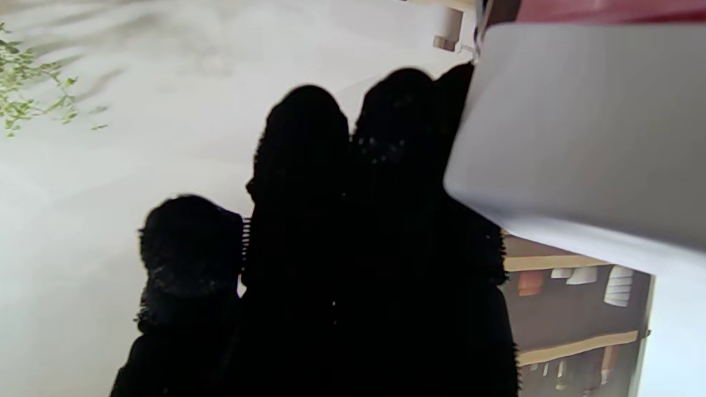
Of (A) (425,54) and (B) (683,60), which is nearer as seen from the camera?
(B) (683,60)

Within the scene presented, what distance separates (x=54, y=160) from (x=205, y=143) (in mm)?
169

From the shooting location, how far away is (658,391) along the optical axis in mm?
899

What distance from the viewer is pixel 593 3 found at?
76 mm

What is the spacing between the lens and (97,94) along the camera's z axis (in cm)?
46.8

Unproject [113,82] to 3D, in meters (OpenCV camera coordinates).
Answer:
(-0.291, -0.142, 0.474)

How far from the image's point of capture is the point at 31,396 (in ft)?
1.590

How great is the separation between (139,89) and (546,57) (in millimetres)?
520

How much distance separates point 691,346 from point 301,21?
109.5 centimetres

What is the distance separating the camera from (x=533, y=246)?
73.1 centimetres

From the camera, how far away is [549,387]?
80.3cm

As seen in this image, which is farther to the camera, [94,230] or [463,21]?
[463,21]

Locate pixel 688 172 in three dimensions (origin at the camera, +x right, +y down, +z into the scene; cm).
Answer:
(5.7, -0.4, 6.3)

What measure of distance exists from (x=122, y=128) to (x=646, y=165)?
0.544 metres

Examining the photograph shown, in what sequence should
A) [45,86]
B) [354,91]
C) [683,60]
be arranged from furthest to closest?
1. [354,91]
2. [45,86]
3. [683,60]

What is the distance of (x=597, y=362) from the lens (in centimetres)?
85.8

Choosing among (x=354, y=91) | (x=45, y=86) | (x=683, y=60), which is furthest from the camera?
(x=354, y=91)

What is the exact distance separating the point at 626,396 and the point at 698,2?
116.5 centimetres

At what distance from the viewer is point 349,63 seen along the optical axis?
58.4 cm

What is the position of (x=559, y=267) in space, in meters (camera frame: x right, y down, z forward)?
(0.420, 0.139, 0.770)

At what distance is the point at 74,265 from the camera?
1.595ft

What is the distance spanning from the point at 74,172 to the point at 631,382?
1.210m
